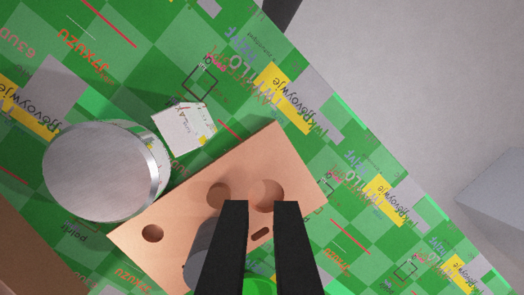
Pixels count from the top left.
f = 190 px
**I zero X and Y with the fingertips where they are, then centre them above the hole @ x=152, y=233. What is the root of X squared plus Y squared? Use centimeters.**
11.4

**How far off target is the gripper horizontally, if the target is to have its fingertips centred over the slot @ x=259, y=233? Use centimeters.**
6.6

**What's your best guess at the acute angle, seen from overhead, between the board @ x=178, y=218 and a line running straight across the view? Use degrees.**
34

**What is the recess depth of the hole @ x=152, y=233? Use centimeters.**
0.7

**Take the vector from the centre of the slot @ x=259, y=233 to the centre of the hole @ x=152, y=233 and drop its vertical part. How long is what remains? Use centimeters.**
10.3

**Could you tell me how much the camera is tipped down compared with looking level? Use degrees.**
76

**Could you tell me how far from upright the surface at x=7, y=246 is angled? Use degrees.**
0

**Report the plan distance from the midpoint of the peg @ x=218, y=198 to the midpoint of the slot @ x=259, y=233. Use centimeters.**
6.0

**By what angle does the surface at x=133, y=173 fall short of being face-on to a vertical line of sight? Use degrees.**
0

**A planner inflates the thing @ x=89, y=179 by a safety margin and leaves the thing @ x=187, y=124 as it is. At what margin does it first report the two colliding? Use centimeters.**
3.1

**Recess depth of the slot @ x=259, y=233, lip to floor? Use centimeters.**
1.1

